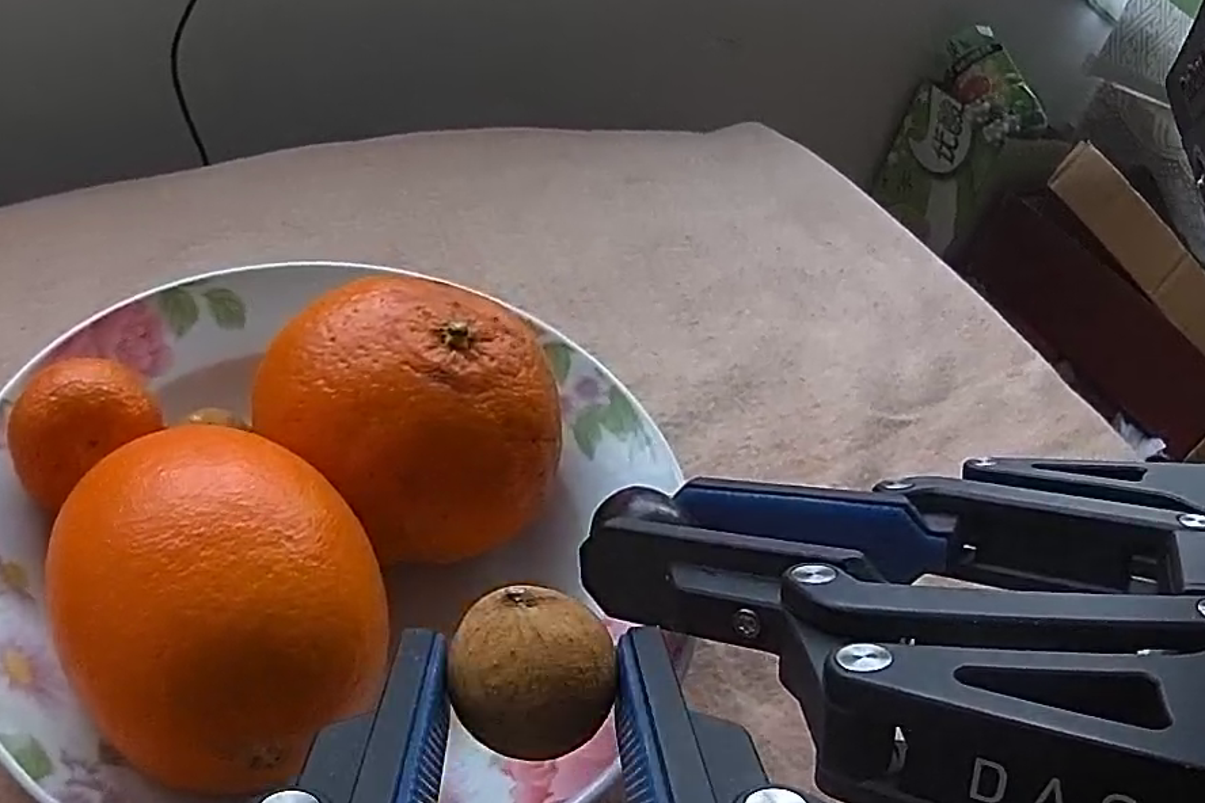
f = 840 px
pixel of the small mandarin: (82, 426)
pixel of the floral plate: (631, 419)
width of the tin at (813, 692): not in frame
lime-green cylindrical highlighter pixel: can't see any lime-green cylindrical highlighter
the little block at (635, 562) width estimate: not in this picture
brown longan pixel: (532, 670)
